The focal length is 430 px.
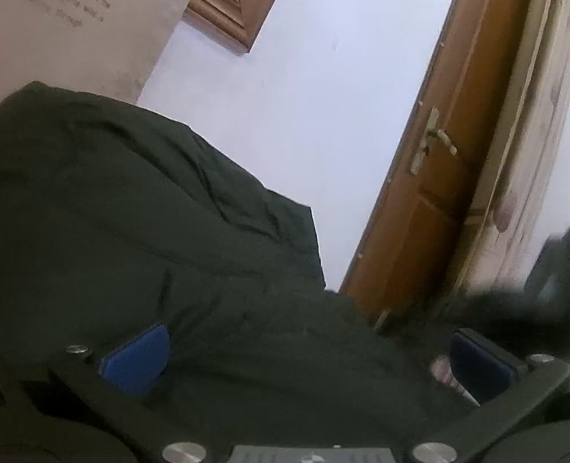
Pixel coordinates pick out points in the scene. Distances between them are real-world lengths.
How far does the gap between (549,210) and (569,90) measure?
424 millimetres

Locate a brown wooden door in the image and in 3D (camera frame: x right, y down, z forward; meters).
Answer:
(460, 121), at (0.447, -0.280, 0.989)

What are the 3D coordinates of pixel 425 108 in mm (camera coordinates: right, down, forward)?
(313, -276, 877)

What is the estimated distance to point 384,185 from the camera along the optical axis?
87.5cm

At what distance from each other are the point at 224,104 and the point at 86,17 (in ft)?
0.826

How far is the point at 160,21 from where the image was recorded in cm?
44.9

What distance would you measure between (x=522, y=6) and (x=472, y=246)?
811mm

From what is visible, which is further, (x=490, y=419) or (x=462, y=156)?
(x=462, y=156)

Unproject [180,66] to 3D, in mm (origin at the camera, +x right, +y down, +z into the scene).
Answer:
(-142, -217, 518)

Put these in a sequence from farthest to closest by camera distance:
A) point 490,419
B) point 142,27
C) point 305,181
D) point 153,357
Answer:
point 305,181 → point 142,27 → point 153,357 → point 490,419

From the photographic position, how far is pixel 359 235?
2.851ft

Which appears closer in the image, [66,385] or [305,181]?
[66,385]

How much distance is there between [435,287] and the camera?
1.136m

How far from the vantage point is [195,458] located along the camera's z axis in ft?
0.192

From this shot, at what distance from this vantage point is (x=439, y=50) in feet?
2.805

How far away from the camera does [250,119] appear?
620mm

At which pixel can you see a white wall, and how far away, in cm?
(345, 47), 68.7 cm

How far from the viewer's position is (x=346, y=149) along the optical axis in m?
0.767

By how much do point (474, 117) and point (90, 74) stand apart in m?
0.965

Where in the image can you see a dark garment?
[99,213]
